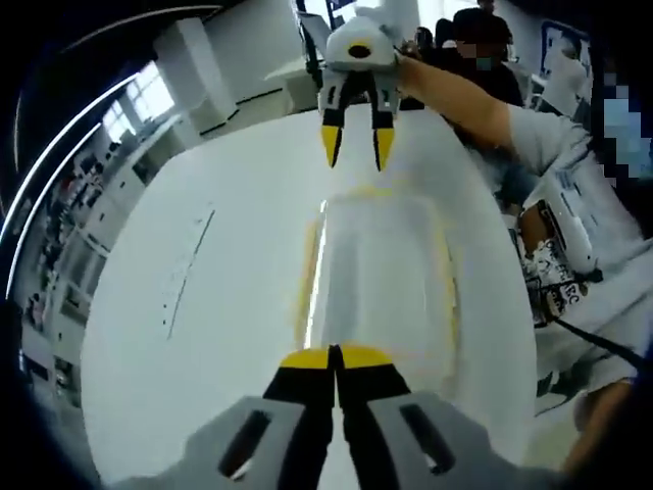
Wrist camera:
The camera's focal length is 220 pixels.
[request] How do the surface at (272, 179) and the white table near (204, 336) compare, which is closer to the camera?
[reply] the white table near (204, 336)
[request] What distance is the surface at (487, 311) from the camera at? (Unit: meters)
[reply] 0.21 m
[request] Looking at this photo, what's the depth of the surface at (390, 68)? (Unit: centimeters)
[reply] 19 cm
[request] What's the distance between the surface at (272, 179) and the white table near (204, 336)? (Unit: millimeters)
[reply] 334 mm
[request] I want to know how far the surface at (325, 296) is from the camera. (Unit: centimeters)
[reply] 27 cm
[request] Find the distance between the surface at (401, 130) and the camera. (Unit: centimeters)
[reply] 46 cm
